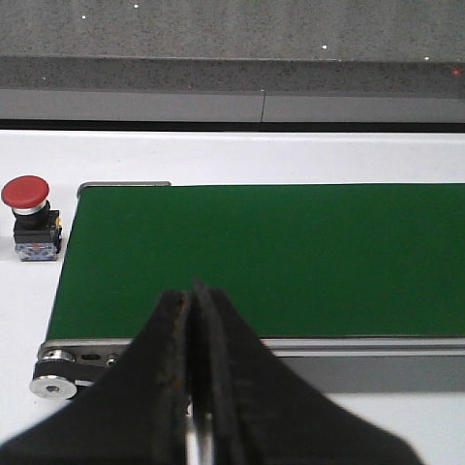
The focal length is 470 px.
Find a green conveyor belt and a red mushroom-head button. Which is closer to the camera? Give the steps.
Green conveyor belt: pixel (350, 259), depth ≈ 34.7 cm
Red mushroom-head button: pixel (25, 191), depth ≈ 39.4 cm
Depths: 34.7 < 39.4
Answer: green conveyor belt
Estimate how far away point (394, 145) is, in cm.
57.1
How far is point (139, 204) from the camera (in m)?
0.39
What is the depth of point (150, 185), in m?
0.41
